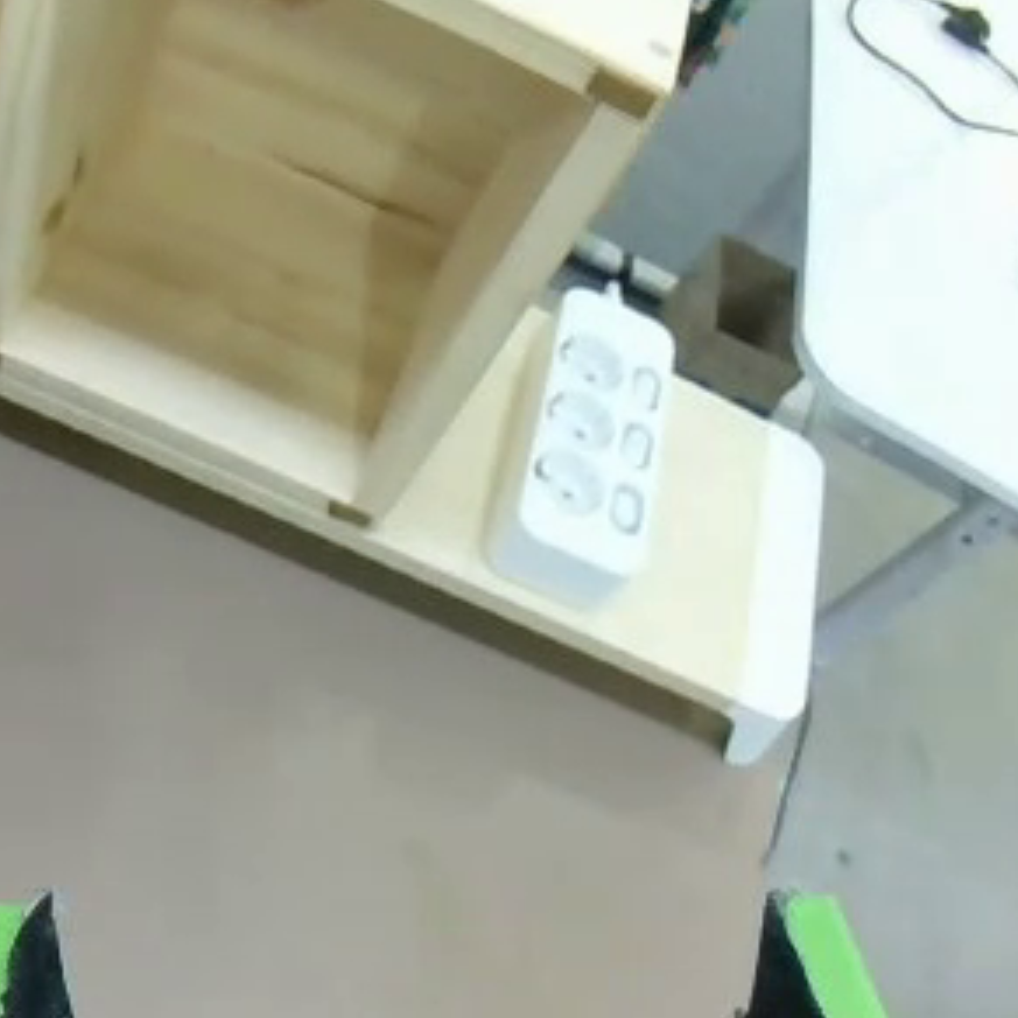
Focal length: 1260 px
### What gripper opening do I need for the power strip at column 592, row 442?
7.6 cm, roughly.

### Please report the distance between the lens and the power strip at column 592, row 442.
Looks like 62.7 cm.

